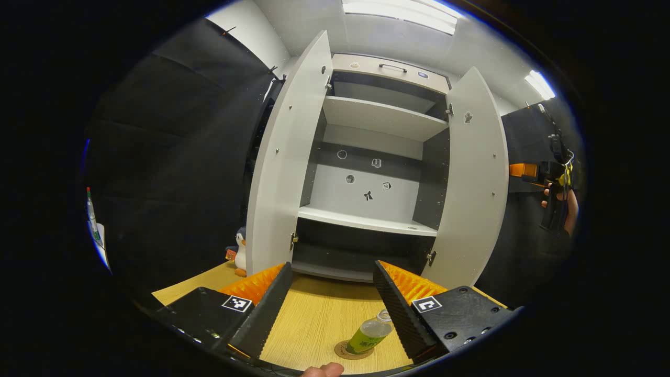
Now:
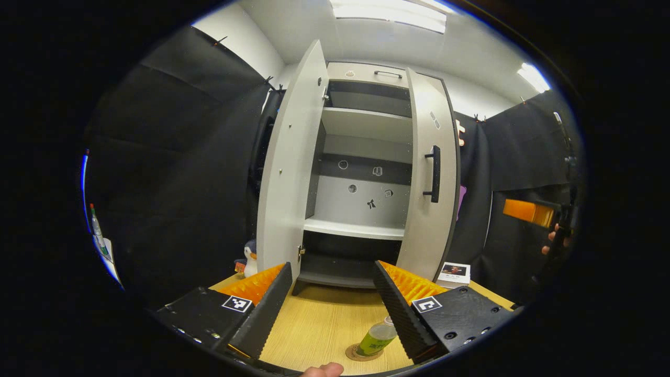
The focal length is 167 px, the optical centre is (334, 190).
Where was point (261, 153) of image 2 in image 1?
[261, 141]
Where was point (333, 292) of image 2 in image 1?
[325, 284]
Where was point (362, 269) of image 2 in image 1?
[356, 262]
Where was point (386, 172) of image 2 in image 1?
[384, 164]
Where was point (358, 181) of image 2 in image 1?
[356, 172]
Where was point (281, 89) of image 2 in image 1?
[285, 79]
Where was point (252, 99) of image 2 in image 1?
[254, 87]
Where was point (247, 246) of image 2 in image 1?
[239, 232]
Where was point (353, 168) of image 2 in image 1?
[352, 159]
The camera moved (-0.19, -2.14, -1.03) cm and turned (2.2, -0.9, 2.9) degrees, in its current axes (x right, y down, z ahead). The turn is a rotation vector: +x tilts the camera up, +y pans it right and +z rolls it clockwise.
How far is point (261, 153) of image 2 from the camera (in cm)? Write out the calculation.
Match in image 1: (261, 141)
Lens distortion: too large to triangulate
Depth ≈ 100.3 cm
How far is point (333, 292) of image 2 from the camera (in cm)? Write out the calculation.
Match in image 1: (325, 284)
Lens distortion: too large to triangulate
Depth ≈ 55.2 cm
